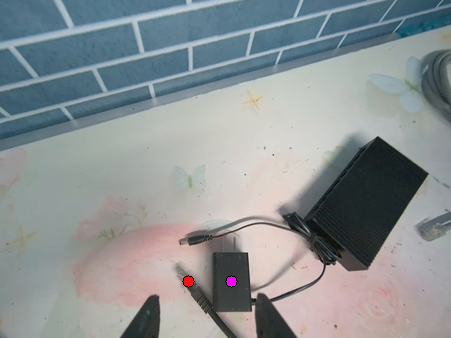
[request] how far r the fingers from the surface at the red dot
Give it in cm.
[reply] It's 12.5 centimeters.
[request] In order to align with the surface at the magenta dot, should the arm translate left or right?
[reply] Looks like right.
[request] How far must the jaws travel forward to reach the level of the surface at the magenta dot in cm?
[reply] I'd say 6.9 centimeters.
